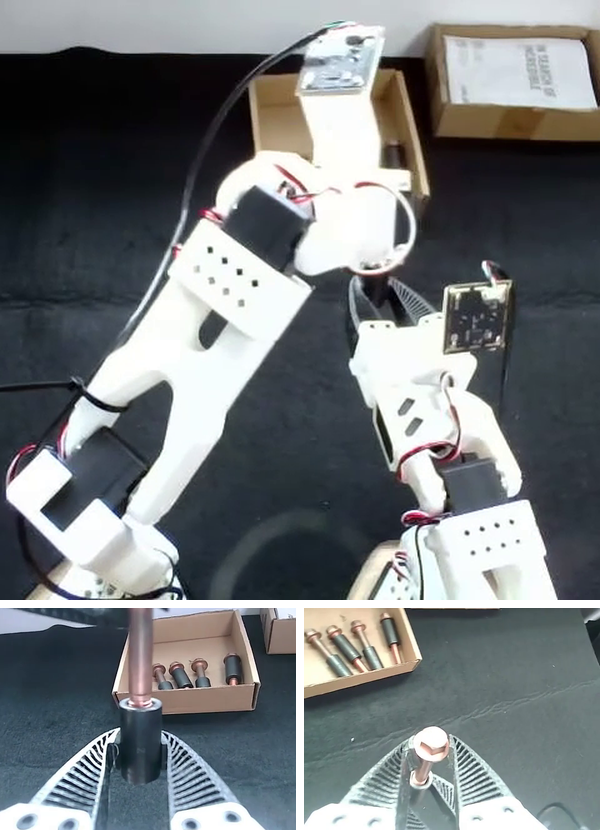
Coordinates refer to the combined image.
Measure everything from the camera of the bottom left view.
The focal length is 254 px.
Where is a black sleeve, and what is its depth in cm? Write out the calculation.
Location: (140, 742)
Opposite edges: (120, 740), (161, 742)
Size in pixels = sqrt((161 - 120)^2 + (742 - 740)^2) = 41 px
True size: about 1.9 cm
Depth = focal length * true size / size in pixels = 254 * 1.9 / 41 = 11.8 cm
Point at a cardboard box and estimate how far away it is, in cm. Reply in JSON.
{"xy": [192, 700], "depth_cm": 27.4}
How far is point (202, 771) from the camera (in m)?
0.099
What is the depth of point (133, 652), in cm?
11.3
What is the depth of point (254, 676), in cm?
25.5
